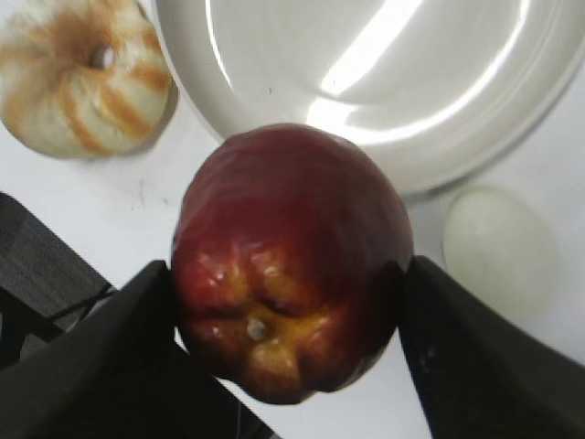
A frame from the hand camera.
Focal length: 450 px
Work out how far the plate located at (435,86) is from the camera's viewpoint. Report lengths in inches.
~8 in
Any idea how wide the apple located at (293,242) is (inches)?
~2 in
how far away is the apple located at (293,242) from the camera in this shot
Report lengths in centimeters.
~9 cm
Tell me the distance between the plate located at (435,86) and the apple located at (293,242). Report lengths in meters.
~0.13 m
